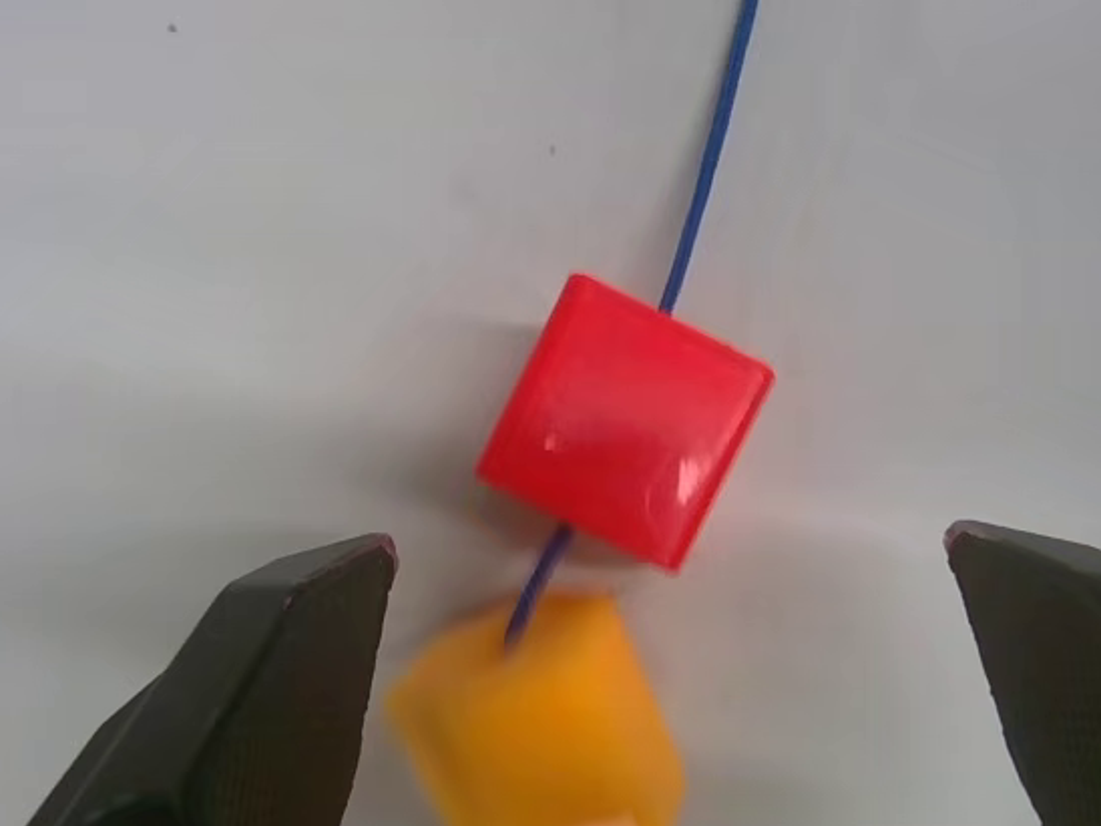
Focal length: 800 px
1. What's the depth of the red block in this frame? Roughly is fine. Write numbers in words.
Ninety-five millimetres.
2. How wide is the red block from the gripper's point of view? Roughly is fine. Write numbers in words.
Twenty-seven millimetres.
